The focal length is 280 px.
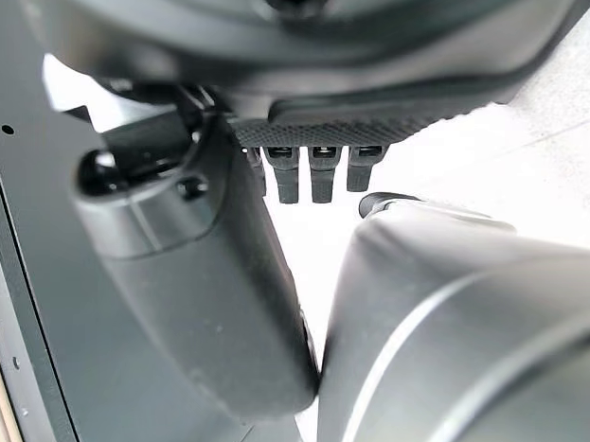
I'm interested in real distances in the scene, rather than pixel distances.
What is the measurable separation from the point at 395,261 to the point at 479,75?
0.051 m

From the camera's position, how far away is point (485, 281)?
6.9cm

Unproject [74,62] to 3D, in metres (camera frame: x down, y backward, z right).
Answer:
(-0.027, -0.049, -0.038)

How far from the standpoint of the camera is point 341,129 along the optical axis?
3.28 inches

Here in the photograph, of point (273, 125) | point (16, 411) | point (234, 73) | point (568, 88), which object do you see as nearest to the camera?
point (234, 73)

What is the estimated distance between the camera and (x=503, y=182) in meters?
0.533

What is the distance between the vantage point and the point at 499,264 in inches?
2.87

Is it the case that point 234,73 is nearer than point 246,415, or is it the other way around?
point 234,73

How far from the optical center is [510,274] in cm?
6.9

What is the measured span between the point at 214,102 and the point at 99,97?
0.068 feet

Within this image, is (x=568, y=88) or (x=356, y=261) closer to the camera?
(x=356, y=261)

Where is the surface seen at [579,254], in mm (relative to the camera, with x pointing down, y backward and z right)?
(10, -84, 84)

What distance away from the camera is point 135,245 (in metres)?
0.055

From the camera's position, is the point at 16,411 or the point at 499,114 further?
the point at 499,114

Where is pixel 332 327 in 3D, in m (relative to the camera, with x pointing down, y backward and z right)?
(0.034, -0.089, 0.012)

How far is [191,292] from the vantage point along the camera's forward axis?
6.2cm

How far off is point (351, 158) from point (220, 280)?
0.094 metres

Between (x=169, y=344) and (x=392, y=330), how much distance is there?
0.054m

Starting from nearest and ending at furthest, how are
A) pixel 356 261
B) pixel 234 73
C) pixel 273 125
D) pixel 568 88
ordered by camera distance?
pixel 234 73
pixel 273 125
pixel 356 261
pixel 568 88

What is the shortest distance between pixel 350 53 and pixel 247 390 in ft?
0.275

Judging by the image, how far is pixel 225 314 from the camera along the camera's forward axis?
6.6cm

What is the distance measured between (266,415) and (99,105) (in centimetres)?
9.1

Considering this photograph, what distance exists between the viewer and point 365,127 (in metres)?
0.080
